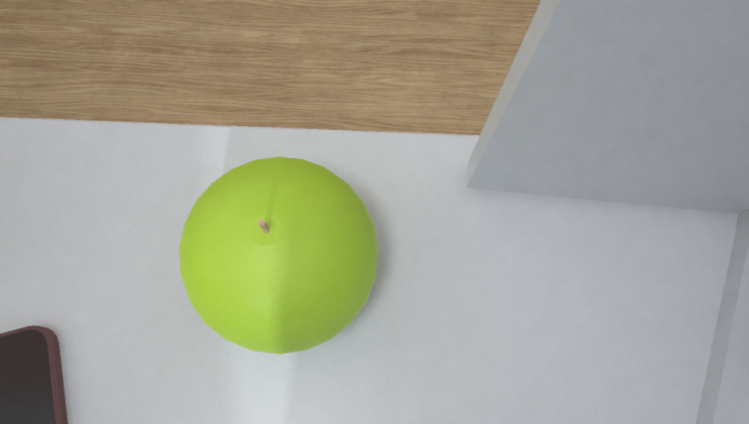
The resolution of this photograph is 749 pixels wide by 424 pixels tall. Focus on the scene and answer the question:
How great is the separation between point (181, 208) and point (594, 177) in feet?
0.672

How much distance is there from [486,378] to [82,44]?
3.442ft

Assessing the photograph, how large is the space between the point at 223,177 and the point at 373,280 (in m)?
0.074

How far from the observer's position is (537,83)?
188 mm

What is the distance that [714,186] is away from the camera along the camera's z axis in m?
0.256

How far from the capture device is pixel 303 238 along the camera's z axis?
204 mm

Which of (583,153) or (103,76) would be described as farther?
(103,76)

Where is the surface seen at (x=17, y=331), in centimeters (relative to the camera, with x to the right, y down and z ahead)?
(-16.6, 5.6, 25.8)

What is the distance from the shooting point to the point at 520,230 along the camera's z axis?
284mm

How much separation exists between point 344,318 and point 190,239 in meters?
0.068

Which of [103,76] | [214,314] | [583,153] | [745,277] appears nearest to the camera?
[214,314]

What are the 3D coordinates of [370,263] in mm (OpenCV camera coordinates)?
(-2, 21, 223)

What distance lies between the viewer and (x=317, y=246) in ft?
0.671

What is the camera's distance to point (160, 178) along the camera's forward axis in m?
0.290

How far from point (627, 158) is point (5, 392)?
29.4 cm

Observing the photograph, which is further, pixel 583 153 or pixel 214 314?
pixel 583 153

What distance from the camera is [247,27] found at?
104.8 centimetres

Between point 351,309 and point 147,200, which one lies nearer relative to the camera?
point 351,309

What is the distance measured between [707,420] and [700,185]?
10.6cm

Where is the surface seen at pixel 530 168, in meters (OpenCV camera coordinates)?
(0.072, -0.020, 0.256)

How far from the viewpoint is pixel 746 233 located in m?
0.275

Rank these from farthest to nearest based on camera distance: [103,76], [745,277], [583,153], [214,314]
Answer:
1. [103,76]
2. [745,277]
3. [583,153]
4. [214,314]

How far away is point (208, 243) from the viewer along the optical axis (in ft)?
0.676
